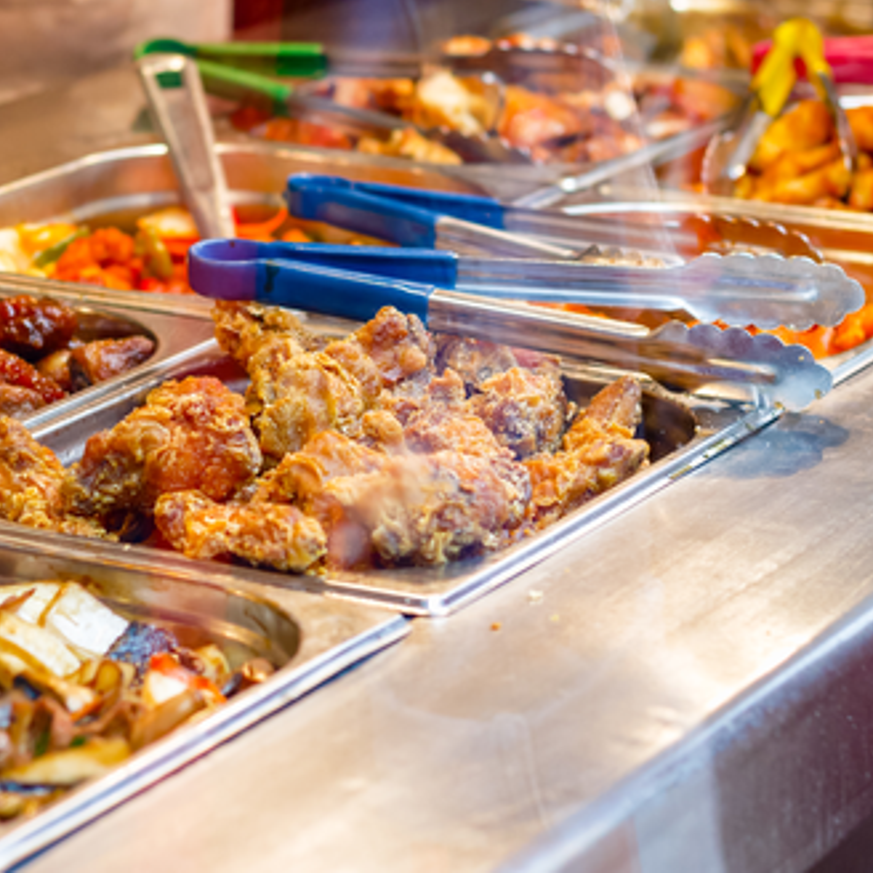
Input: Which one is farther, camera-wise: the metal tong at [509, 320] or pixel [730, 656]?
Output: The metal tong at [509, 320] is deeper.
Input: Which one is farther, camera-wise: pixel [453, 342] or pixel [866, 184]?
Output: Pixel [866, 184] is deeper.
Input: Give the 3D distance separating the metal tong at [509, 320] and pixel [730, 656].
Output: The distance is about 287 millimeters.
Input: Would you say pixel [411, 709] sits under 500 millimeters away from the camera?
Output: No
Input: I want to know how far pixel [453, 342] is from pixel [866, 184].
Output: That's roughly 469 millimeters.
